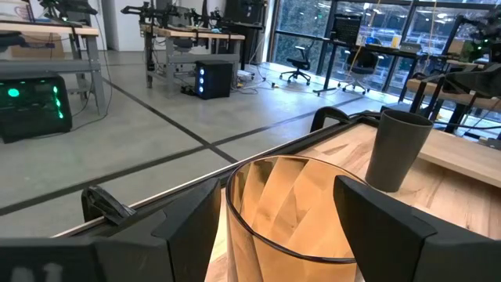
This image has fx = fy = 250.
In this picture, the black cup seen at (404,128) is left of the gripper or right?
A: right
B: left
A
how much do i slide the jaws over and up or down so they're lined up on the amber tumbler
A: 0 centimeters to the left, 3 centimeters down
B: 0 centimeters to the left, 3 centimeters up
A
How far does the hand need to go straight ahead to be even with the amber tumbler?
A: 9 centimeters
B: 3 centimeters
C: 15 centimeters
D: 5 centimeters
D
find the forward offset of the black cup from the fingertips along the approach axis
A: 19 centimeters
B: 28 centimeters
B
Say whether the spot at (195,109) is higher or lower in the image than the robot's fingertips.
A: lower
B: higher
B
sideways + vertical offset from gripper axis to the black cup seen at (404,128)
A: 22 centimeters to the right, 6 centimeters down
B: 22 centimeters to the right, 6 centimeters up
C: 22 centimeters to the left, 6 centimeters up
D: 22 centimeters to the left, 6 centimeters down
A
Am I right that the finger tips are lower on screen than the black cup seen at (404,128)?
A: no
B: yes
B
